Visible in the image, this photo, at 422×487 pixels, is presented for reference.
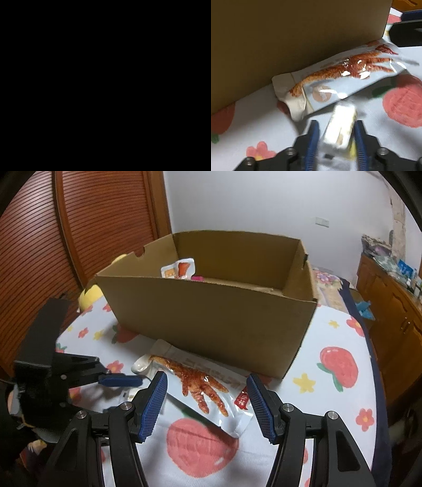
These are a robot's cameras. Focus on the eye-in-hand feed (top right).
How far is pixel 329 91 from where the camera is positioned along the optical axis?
138 millimetres

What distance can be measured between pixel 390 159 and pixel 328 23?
0.461 feet

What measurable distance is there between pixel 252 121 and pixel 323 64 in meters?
0.107

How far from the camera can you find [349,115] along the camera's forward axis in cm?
11.7

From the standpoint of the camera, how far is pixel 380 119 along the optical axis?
127mm

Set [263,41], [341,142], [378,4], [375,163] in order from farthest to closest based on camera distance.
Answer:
1. [378,4]
2. [263,41]
3. [341,142]
4. [375,163]

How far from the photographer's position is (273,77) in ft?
0.527

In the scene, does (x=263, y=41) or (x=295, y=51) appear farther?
(x=295, y=51)

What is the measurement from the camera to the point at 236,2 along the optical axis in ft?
0.272

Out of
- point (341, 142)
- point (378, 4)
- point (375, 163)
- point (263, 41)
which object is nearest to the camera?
point (375, 163)

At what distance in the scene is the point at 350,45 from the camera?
19.0 cm

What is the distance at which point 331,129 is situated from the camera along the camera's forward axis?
0.109 meters

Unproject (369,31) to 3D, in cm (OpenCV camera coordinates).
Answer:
(7.6, -8.1, 18.6)

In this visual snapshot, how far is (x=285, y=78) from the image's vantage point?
160 millimetres

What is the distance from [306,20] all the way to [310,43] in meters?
0.031

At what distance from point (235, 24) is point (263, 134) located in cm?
10.5

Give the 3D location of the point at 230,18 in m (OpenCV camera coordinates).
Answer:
(-0.073, -0.054, 0.090)

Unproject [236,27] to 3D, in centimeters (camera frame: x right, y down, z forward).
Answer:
(-7.0, -4.8, 9.9)

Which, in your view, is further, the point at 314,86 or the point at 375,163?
the point at 314,86

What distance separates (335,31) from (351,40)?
0.036 metres

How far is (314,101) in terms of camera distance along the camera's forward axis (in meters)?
0.133

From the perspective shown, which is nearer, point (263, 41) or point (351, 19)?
point (263, 41)

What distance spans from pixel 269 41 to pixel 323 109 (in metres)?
0.086
